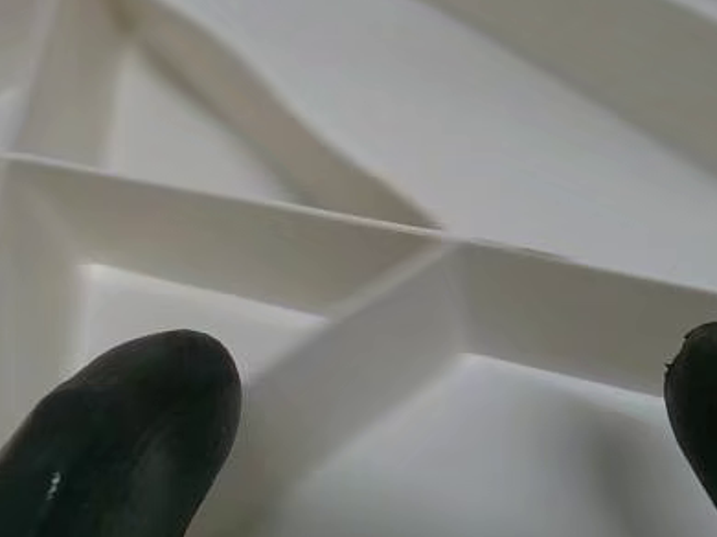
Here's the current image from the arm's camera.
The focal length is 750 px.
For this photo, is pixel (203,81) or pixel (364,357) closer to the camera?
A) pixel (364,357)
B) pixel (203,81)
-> A
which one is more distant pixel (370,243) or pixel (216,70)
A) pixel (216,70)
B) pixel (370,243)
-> A
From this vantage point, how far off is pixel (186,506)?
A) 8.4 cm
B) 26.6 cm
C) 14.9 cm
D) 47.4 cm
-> A
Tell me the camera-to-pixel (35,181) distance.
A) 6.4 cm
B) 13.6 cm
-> B
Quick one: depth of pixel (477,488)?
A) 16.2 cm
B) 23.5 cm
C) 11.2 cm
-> C
